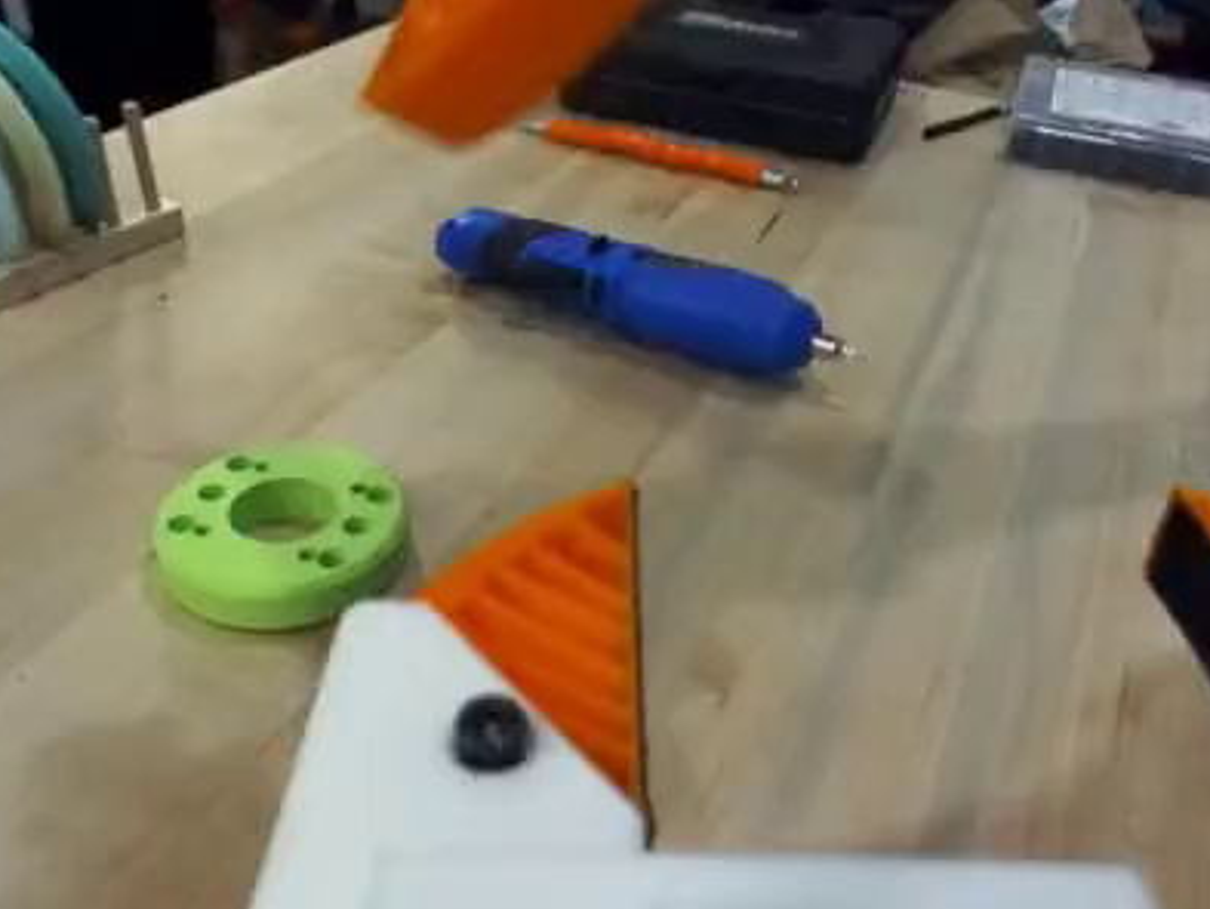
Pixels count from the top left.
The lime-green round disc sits 0.423 m from the camera.
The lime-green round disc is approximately 0.086 m in width.
